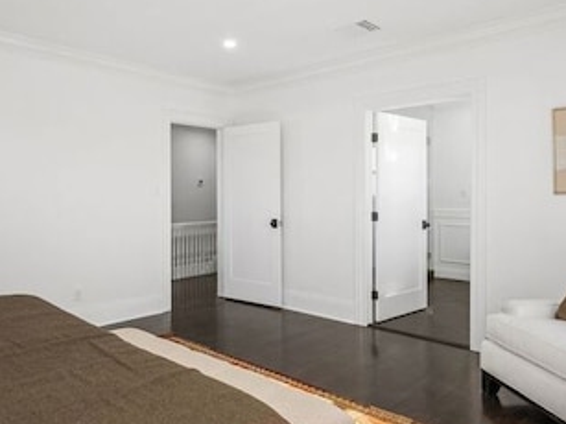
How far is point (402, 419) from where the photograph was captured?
2.82m

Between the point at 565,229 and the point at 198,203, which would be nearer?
the point at 565,229

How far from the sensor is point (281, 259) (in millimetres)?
5364

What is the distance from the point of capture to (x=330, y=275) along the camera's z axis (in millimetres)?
5027

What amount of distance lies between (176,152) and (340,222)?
3.78 metres

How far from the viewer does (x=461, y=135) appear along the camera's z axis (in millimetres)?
7257

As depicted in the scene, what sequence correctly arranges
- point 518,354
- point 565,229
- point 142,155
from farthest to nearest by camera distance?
point 142,155, point 565,229, point 518,354

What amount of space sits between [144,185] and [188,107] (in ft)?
3.51

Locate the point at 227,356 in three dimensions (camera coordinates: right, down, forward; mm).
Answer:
(-446, 1097, 3750)

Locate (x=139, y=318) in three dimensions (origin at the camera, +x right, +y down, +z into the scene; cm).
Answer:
(-146, 105, 477)

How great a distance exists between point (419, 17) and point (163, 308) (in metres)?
3.61

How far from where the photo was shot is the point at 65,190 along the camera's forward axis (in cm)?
420

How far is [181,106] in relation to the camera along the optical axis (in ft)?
17.1

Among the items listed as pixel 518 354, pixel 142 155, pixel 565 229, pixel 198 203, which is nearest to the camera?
pixel 518 354

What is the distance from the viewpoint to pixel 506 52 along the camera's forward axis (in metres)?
3.88

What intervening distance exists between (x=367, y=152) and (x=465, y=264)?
10.7 feet

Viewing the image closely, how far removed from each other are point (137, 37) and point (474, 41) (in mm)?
2727

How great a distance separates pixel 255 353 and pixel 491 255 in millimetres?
1988

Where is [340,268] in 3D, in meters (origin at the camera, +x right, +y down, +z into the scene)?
(0.53, 0.55, 4.95)

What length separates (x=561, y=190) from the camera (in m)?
3.67

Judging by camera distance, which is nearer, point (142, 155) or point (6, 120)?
point (6, 120)

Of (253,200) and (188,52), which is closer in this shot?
(188,52)

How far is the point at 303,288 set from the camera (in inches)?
207
